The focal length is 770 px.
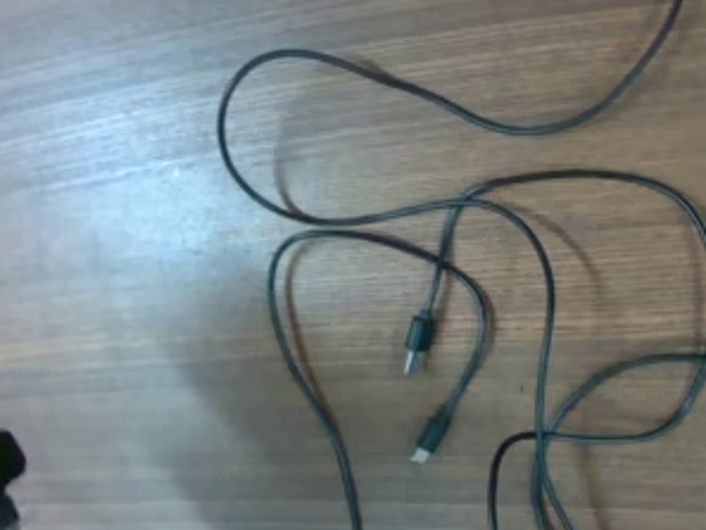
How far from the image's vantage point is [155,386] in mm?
441

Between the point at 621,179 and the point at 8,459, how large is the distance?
27.2 cm

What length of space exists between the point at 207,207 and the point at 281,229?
4.4 cm

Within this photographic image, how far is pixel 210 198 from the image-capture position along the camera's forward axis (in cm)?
42.3

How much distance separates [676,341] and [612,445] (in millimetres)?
59

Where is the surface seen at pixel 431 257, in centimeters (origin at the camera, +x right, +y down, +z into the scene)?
(4.0, -0.3, 38.1)

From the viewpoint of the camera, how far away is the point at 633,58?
0.343 metres

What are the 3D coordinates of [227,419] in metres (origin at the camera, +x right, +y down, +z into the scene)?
(-0.067, 0.085, 0.427)

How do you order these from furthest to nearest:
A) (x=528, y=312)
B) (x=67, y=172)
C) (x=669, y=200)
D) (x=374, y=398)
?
(x=67, y=172) > (x=374, y=398) > (x=528, y=312) > (x=669, y=200)

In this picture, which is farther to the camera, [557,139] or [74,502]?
[74,502]

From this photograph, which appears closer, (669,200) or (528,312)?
(669,200)

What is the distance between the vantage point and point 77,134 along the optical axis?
1.478 feet

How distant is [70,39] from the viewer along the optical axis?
449 mm

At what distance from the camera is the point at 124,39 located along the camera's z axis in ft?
1.433

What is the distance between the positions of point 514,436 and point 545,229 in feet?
0.335

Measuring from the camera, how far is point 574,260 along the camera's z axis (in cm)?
35.7

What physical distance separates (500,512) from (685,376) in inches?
4.46

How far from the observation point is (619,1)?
34.4 centimetres

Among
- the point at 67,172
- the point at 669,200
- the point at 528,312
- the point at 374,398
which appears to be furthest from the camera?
the point at 67,172

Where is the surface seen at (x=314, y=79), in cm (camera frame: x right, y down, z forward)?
(-1.8, -9.4, 39.9)

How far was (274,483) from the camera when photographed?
41.9 centimetres

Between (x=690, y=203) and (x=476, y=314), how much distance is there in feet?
0.370

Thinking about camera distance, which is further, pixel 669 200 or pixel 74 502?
pixel 74 502
